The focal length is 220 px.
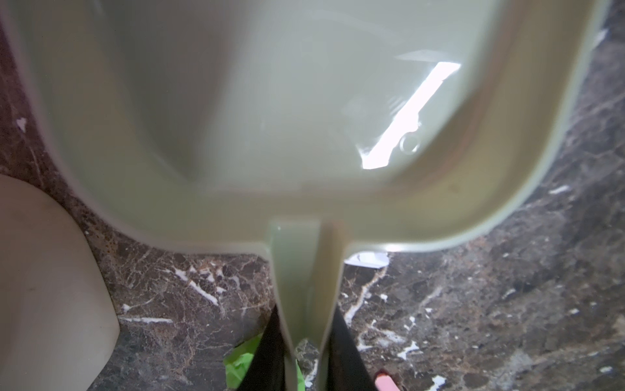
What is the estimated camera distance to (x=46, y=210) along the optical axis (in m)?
0.137

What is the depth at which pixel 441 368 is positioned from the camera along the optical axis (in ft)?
0.499

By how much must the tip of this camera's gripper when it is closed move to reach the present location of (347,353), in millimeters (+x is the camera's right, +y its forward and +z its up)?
(13, -27, 4)

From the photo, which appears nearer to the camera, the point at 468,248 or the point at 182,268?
the point at 468,248

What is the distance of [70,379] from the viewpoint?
15.2 cm

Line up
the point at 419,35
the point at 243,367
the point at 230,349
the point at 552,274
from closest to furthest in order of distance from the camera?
the point at 419,35 → the point at 552,274 → the point at 243,367 → the point at 230,349

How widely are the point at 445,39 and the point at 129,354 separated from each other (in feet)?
1.095

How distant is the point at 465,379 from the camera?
6.01 inches

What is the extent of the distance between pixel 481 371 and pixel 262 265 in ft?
0.532

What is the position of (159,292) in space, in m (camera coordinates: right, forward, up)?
(-0.113, 0.170, -0.074)

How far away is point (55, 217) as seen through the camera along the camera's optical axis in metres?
0.140

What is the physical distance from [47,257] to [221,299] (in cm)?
10.4

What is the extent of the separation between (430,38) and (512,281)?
124 millimetres

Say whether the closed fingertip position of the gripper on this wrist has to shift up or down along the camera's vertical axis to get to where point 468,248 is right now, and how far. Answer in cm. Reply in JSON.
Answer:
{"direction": "up", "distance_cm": 2.3}

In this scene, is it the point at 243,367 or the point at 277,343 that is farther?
the point at 243,367

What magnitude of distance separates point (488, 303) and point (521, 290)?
0.017 meters

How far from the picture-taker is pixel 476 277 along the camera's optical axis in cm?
11.7

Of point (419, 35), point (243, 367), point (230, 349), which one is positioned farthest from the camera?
point (230, 349)

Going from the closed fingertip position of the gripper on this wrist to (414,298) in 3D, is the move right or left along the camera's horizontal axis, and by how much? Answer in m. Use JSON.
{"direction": "right", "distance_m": 0.065}

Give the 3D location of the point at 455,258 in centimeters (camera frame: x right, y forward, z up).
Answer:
(7.9, 11.5, -3.4)

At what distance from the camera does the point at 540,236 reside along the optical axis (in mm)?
103

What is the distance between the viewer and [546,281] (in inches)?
4.40

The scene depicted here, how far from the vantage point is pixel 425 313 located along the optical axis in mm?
134

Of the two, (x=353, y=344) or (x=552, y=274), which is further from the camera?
(x=552, y=274)

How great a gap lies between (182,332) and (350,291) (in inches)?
6.03

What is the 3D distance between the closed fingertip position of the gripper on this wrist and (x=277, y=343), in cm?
2.5

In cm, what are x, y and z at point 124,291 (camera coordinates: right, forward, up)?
(-14.7, 17.7, -7.7)
